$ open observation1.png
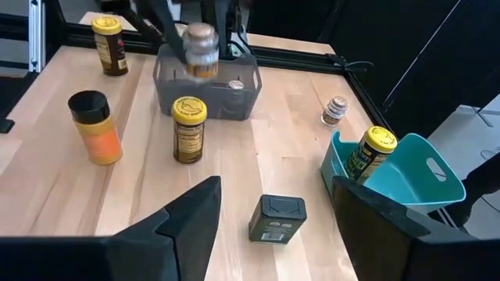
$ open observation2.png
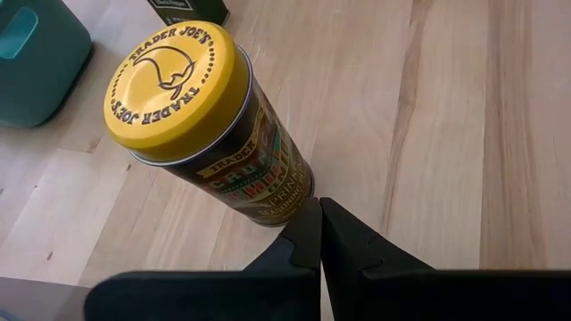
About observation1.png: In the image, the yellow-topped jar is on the right.
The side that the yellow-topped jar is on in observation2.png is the left.
